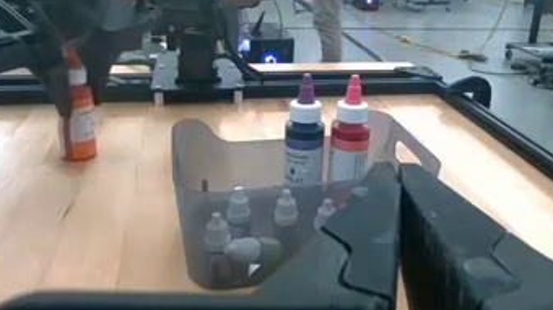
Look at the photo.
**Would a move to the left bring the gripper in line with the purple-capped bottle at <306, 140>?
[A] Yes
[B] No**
[A]

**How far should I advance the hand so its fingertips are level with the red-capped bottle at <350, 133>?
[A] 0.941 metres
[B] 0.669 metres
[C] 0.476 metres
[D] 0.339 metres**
[D]

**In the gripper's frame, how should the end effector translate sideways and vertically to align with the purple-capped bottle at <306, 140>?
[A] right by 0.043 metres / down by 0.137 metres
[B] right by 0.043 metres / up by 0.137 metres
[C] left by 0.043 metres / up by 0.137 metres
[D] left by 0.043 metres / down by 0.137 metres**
[D]

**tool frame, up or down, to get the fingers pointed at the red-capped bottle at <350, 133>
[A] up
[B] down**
[B]

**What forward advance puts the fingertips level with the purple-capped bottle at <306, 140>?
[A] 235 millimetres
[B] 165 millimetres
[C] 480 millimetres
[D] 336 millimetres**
[D]

